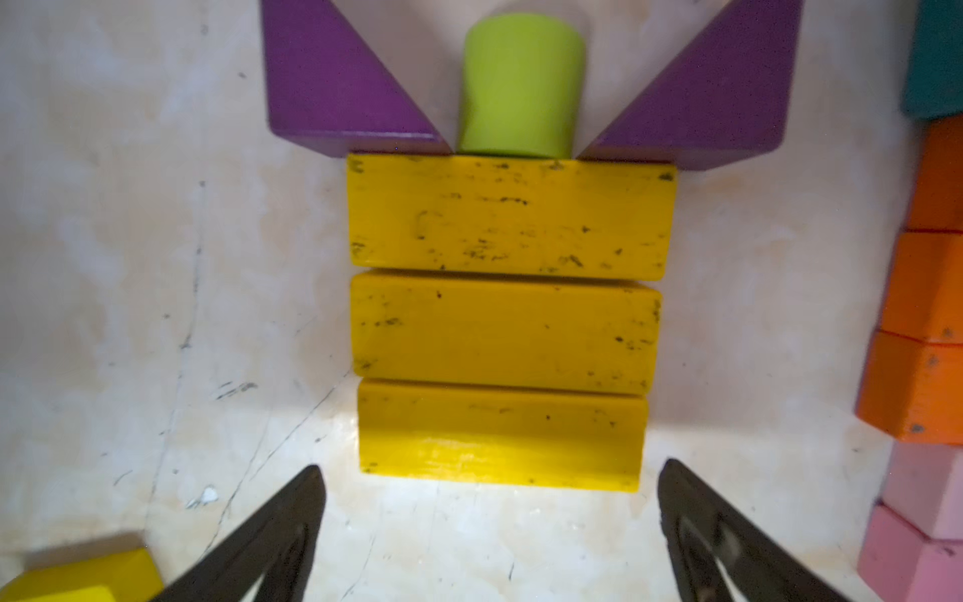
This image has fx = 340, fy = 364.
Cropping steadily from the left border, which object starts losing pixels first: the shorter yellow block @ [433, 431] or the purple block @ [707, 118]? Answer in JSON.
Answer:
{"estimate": "the shorter yellow block"}
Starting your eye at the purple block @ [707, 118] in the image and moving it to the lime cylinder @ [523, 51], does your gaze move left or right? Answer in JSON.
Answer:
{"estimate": "left"}
